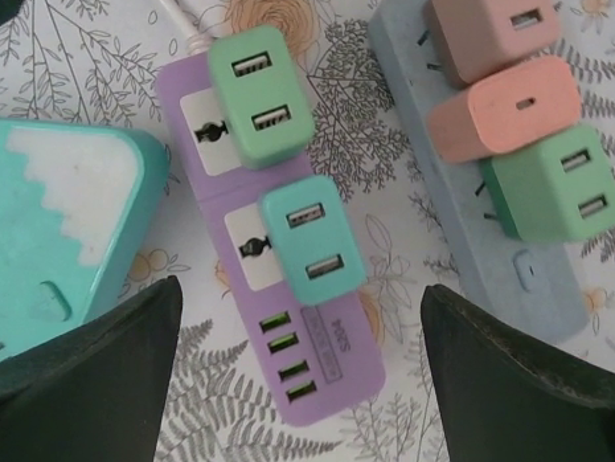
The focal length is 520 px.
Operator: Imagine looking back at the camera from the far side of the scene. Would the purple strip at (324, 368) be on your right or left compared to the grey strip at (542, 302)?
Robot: Right
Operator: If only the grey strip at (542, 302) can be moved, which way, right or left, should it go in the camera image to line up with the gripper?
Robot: Left
